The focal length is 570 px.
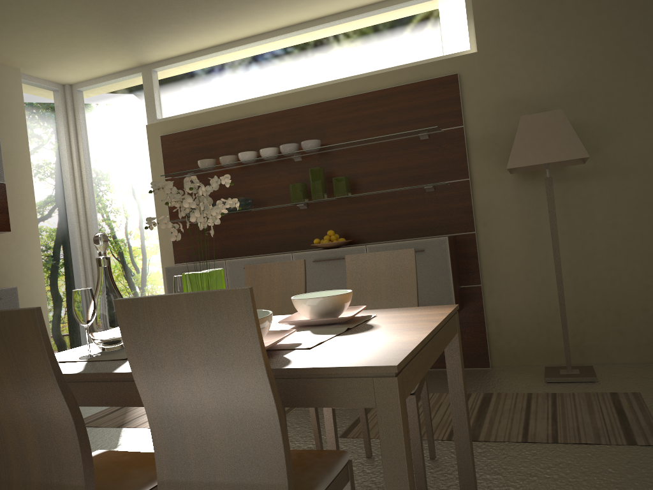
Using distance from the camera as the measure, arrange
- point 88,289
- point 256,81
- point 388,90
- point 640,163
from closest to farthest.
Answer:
point 88,289, point 640,163, point 388,90, point 256,81

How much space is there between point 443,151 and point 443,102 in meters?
0.37

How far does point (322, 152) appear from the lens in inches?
184

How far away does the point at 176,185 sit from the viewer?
5255 mm

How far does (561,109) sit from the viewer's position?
3.68 meters

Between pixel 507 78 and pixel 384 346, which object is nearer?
pixel 384 346

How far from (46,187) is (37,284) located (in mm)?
990

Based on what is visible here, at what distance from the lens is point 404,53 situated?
4591mm

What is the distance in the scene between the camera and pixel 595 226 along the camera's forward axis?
403 cm

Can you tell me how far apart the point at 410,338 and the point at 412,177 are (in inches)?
116

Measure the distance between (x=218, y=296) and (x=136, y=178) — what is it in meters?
4.73

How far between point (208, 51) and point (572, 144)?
332 cm

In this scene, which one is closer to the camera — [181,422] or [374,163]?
[181,422]

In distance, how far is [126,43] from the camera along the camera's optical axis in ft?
16.0

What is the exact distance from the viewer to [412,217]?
447cm

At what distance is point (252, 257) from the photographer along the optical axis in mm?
4635

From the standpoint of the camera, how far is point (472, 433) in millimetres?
2990

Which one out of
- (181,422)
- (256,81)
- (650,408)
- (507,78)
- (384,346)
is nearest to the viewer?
(181,422)

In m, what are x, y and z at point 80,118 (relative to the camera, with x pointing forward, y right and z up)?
(5.82, -2.54, 1.30)

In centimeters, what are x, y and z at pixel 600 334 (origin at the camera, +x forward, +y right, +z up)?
(405, 196, -64)

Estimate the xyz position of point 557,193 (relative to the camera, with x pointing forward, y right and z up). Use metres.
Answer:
(4.11, 1.68, 0.37)

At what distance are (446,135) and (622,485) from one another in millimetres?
2766
